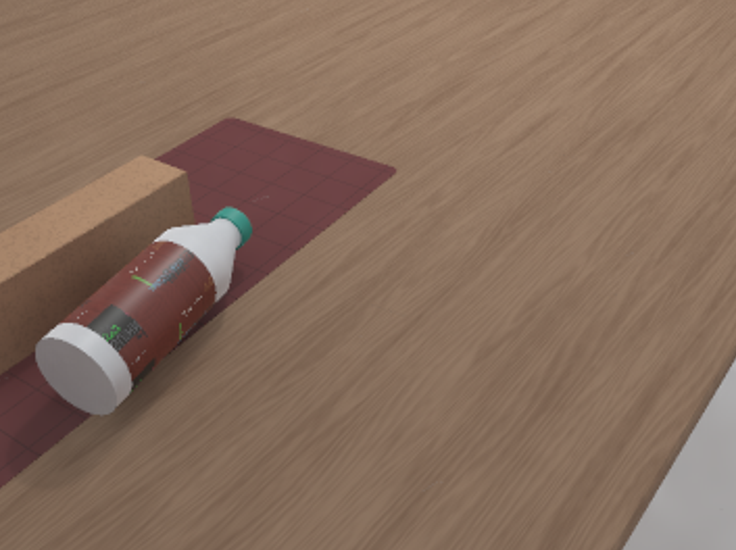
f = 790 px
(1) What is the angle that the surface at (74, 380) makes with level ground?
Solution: approximately 90 deg
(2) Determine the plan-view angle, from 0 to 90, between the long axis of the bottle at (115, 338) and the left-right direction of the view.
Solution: approximately 66 deg
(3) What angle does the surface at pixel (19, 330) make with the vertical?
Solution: approximately 0 deg
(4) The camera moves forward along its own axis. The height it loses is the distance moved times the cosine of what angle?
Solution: approximately 54 deg
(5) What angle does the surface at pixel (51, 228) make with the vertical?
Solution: approximately 90 deg
